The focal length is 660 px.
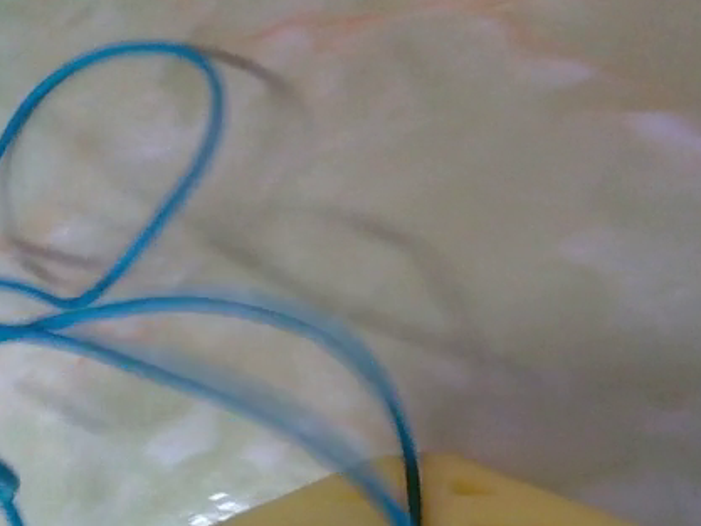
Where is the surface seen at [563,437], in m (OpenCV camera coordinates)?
(0.031, 0.025, 0.094)

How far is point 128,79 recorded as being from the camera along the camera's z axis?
12.6 centimetres

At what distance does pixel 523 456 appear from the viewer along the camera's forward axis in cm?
9.6

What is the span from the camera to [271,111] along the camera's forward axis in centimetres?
11.6

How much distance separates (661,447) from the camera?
9.0cm

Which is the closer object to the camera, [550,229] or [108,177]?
[550,229]

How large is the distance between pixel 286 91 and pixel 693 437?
0.278 ft

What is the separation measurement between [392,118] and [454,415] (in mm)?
49

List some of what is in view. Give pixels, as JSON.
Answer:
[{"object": "blue cable", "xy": [128, 47]}]

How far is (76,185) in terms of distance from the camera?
0.126 meters

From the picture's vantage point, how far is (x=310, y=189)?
0.111 metres

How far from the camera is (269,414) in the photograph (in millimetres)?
108

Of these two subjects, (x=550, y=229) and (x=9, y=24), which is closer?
(x=550, y=229)

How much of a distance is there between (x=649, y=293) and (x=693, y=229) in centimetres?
1.1

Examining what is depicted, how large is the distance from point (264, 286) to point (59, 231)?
4.3 centimetres

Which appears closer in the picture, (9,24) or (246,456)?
(246,456)

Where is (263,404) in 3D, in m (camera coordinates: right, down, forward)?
(-0.014, 0.023, 0.109)

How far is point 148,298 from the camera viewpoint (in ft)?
0.387
